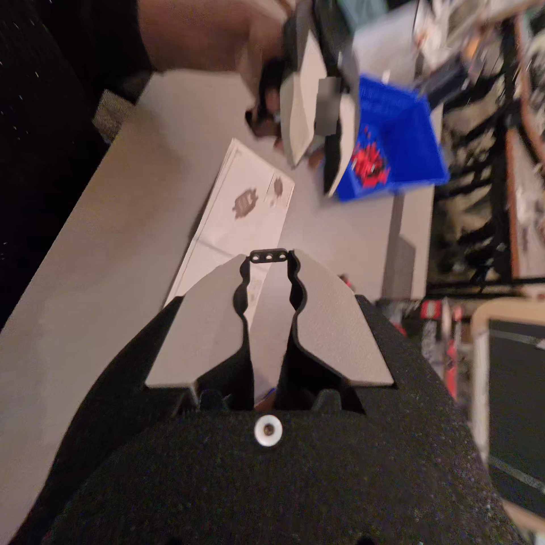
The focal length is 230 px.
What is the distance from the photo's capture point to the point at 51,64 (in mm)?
212

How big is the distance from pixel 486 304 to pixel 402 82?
2.240ft

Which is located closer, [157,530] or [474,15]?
[157,530]

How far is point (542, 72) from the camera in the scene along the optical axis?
1.76 m

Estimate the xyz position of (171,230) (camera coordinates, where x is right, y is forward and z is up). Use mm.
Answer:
(-136, 307, 56)

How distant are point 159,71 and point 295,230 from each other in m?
0.28

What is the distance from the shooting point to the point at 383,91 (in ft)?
1.53

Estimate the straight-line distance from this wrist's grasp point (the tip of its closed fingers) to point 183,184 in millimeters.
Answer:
244

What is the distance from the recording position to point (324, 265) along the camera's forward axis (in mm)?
453

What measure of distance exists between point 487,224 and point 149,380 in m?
2.18

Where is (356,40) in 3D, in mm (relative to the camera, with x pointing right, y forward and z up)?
(213, 575, 584)

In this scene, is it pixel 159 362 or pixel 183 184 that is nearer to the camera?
pixel 159 362

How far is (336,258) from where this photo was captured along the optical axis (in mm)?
472

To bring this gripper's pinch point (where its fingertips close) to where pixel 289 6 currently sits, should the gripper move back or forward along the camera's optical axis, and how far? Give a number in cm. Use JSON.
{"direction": "forward", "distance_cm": 28.5}

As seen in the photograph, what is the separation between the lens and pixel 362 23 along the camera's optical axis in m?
0.19

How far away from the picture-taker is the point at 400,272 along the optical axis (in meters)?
0.59

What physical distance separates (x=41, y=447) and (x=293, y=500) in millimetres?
321

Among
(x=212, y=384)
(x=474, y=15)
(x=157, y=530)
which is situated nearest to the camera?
(x=157, y=530)

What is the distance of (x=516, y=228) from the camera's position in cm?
136.4

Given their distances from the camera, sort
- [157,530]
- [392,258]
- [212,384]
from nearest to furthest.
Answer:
1. [157,530]
2. [212,384]
3. [392,258]

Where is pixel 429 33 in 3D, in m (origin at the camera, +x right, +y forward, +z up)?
(0.563, 0.817, 0.856)

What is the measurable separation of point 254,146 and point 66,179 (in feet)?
0.87

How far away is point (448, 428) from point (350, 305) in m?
0.04

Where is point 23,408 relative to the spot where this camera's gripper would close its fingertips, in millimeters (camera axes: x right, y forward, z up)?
(-238, 76, -140)

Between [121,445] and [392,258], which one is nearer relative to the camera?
[121,445]

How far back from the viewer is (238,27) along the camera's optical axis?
207 mm

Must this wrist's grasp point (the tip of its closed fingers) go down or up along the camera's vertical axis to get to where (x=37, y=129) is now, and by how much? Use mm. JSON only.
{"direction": "up", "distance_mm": 125}
